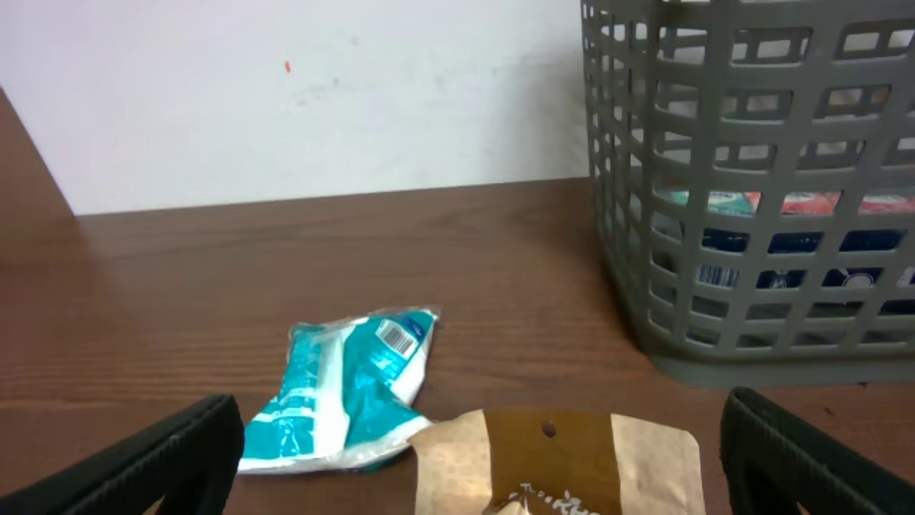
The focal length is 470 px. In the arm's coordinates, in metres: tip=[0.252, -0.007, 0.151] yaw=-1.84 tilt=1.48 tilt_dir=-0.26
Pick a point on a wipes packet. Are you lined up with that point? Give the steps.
Wipes packet: pixel (338, 421)
Spot straight below the gripper: below the picture
Error right in the picture ≈ -0.078 m
Error up in the picture ≈ 0.110 m
Picture right, in the arm's axes = (cos(yaw), sin(yaw)) = (cos(-1.84), sin(-1.84)) = (-0.266, -0.964)
Picture up, in the arm's axes = (-sin(yaw), cos(yaw)) = (0.964, -0.266)
Move = error right · picture right + error up · picture up = -0.078 · (-0.266, -0.964) + 0.110 · (0.964, -0.266) = (0.127, 0.046) m
Goal = tip + move = (0.252, -0.007) + (0.127, 0.046) = (0.379, 0.039) m
Distance to move = √(0.127² + 0.046²) = 0.135 m
Lined up (within 0.02 m)? 0.135 ≥ 0.02, so no
